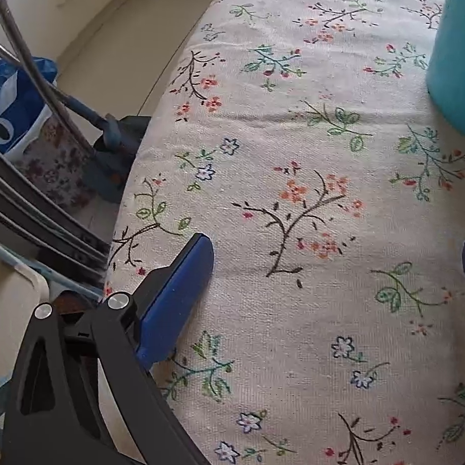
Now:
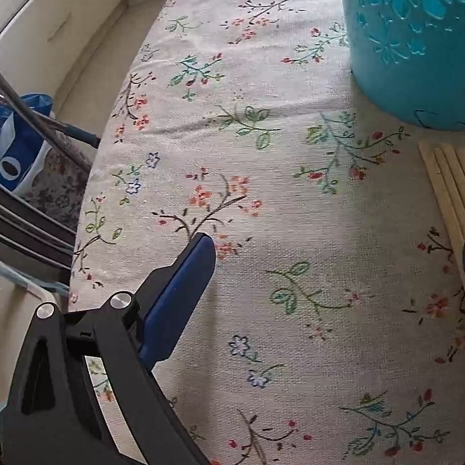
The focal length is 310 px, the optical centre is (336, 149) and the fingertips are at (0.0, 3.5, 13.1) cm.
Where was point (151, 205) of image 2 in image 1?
[230, 195]
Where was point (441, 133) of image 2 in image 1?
out of view
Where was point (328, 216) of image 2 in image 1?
[423, 221]
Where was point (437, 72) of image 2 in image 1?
out of view
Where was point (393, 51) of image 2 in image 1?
out of view
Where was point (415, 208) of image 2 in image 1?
out of view
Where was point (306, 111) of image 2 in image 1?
[394, 122]
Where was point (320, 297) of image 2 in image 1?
[422, 295]
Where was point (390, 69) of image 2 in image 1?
out of view
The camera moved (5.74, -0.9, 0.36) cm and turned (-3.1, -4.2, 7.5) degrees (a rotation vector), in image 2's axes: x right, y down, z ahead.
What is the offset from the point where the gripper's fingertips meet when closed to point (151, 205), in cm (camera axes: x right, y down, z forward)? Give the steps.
In image 1: (230, 195)
Lens distortion: too large to triangulate
Depth ~ 13.2 cm
Right of the camera ~ -9.2 cm
Down from the camera ~ 2.8 cm
Offset = (right, down, depth) - fingertips = (-9.2, 2.8, 13.2) - (0.0, 3.5, 13.1) = (-9.2, -0.7, 0.1) cm
Between the fingers? no
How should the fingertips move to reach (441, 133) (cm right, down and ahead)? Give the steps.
In image 1: out of view, so can't triangulate
Depth ~ 15.2 cm
Right of the camera ~ 5.4 cm
Down from the camera ~ -0.8 cm
Offset = (right, down, depth) - fingertips = (5.4, -0.8, 15.2) - (0.0, 3.5, 13.1) = (5.4, -4.3, 2.1) cm
Between the fingers? no
